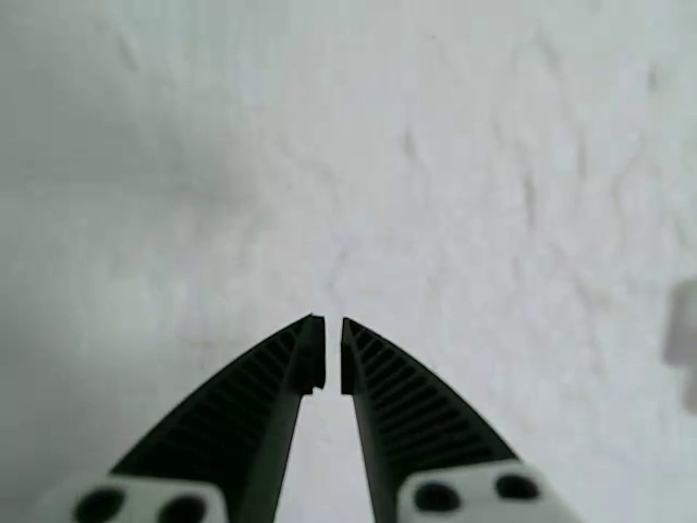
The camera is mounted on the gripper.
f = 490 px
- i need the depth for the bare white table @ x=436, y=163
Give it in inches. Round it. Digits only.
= 6
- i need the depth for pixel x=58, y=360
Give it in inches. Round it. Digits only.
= 7
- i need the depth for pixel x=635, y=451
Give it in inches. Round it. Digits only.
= 7
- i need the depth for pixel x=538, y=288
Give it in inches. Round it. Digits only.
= 7
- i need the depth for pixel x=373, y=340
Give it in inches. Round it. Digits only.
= 5
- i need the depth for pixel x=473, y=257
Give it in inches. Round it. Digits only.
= 7
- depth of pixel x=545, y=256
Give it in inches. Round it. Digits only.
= 7
